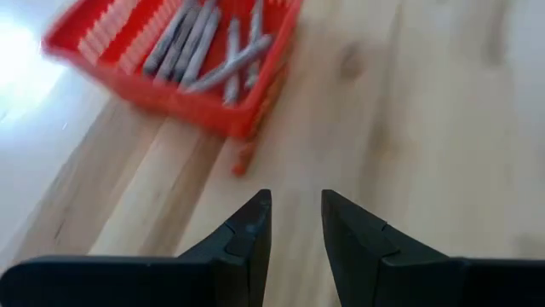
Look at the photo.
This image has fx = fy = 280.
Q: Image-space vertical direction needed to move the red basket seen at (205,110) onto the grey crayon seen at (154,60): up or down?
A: up
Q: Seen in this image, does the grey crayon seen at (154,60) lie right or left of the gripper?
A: left
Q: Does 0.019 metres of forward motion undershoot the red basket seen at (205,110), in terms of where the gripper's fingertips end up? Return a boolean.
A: true
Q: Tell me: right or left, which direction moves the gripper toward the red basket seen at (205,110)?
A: left
